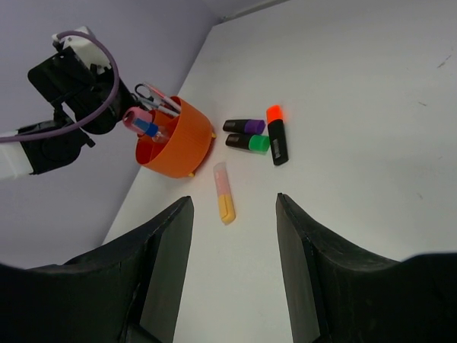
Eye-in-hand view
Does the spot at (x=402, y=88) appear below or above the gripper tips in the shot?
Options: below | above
above
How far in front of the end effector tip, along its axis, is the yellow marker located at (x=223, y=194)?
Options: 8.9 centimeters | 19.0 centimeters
19.0 centimeters
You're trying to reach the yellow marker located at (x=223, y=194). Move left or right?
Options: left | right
left
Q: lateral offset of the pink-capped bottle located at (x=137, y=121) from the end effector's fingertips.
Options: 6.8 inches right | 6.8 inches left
6.8 inches left
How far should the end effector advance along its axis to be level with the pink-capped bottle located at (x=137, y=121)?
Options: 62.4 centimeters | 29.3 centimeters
29.3 centimeters
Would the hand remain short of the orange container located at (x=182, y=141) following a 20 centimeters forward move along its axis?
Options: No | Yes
Yes
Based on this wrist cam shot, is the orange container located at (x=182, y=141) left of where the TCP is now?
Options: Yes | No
Yes
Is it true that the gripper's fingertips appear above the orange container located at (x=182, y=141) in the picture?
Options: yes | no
no
